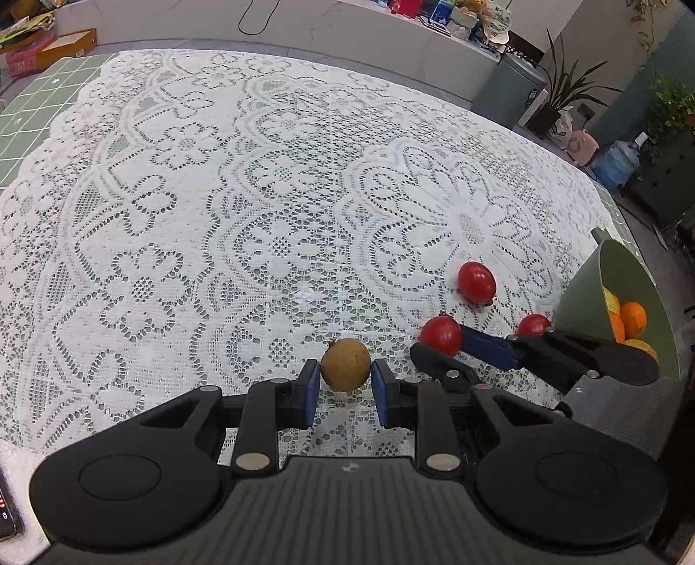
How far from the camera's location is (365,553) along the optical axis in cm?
3.8

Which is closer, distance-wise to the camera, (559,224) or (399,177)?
(399,177)

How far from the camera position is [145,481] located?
4.6cm

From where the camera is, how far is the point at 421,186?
29.9 cm

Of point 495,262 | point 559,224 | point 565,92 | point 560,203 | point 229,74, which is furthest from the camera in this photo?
point 565,92

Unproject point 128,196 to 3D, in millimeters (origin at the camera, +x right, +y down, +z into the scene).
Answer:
(-167, -71, 198)

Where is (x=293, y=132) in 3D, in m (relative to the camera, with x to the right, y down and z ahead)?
(-0.053, -0.151, 0.282)

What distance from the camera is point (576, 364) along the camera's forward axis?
14.2 centimetres

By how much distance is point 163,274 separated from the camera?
0.603 ft

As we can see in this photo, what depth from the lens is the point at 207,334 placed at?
177 millimetres

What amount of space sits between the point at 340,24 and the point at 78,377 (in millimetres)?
1611

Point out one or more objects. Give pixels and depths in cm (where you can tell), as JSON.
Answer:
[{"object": "lace tablecloth", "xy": [269, 183]}, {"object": "green bowl", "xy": [626, 283], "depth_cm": 27.0}, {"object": "longan", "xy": [346, 364], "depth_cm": 14.6}]

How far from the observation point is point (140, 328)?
16.4cm

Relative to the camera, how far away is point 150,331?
166 mm

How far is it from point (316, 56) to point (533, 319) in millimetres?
1524

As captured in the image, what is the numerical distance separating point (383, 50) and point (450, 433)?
1684mm

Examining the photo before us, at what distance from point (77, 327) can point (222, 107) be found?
24.7 cm

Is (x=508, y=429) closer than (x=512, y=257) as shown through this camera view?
Yes
